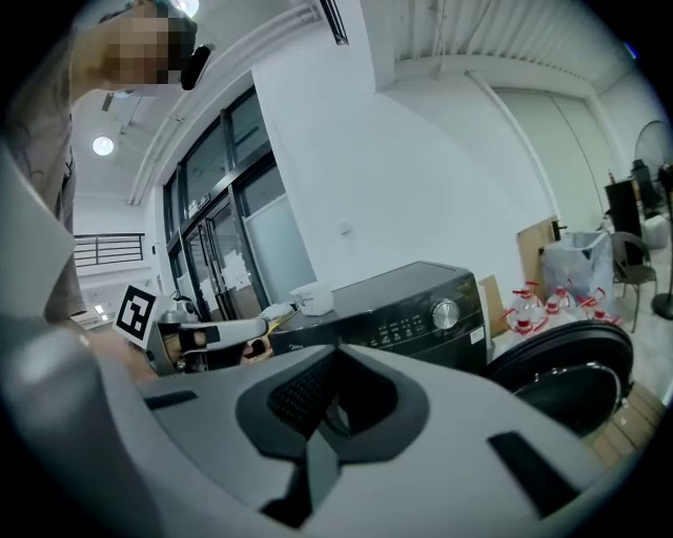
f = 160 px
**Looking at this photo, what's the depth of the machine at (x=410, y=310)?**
323 mm

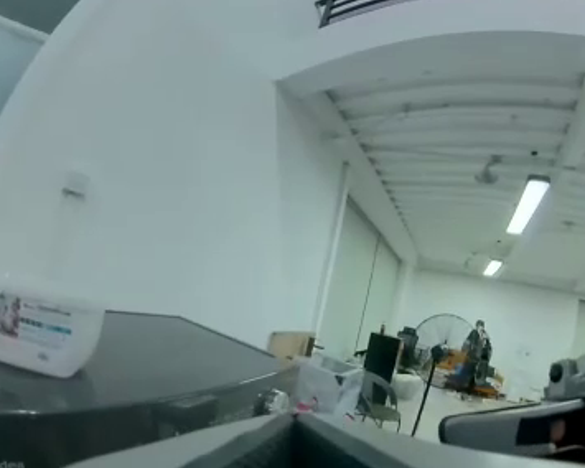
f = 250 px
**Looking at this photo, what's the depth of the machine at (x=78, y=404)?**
146 mm

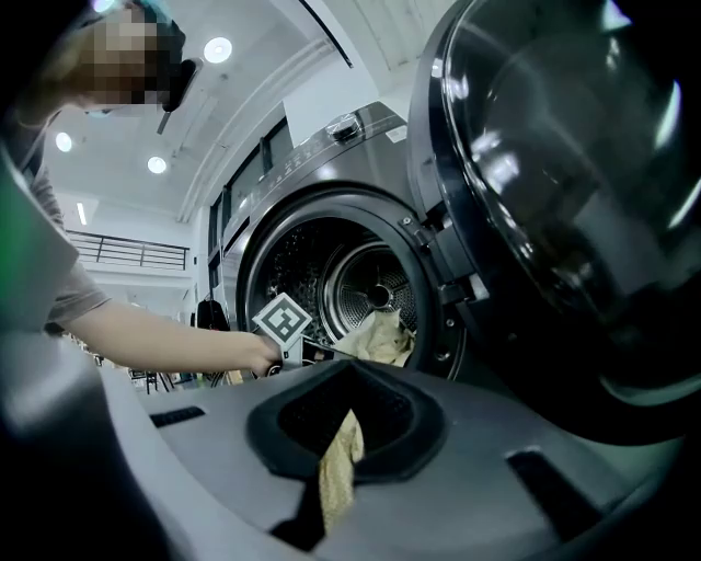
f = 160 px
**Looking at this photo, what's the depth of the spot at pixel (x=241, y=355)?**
214 mm

